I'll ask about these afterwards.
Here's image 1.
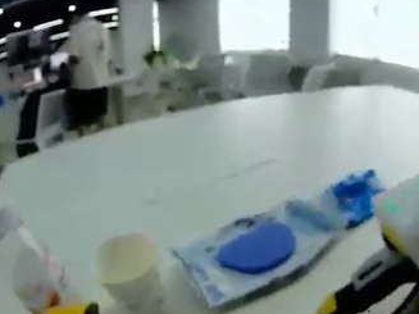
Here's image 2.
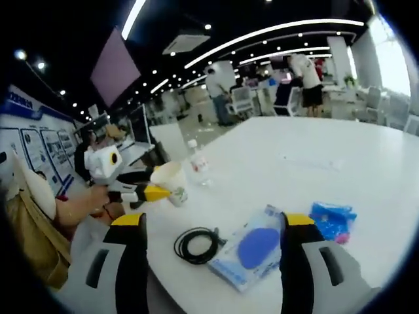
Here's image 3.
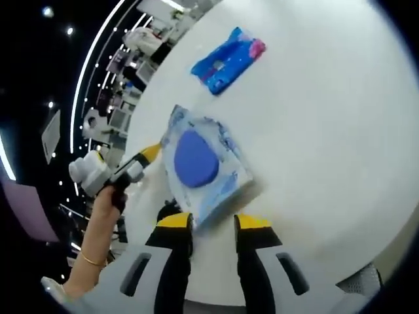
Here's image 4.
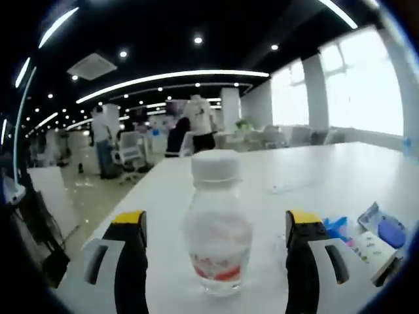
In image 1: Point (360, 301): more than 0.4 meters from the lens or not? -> No.
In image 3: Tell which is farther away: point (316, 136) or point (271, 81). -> I think point (271, 81).
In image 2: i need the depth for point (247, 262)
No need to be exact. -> Estimated at 0.2 meters.
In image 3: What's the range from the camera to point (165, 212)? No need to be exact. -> Approximately 0.2 meters.
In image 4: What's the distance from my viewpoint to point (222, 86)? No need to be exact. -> 5.1 meters, roughly.
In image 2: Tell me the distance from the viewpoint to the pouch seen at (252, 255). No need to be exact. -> Approximately 0.2 meters.
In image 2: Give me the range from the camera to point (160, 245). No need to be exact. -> Roughly 0.3 meters.
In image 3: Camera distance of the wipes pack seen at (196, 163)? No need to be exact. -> About 0.2 meters.
